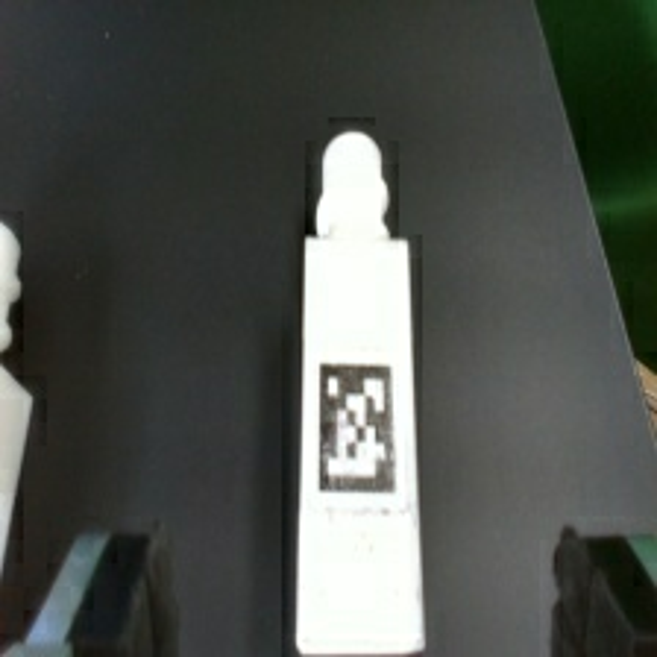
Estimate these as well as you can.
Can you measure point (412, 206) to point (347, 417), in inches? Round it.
approx. 3 inches
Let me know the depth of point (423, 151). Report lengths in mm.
approx. 181 millimetres
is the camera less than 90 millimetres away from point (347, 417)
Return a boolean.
false
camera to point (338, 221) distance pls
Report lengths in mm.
approx. 150 millimetres
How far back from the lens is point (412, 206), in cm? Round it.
approx. 18 centimetres
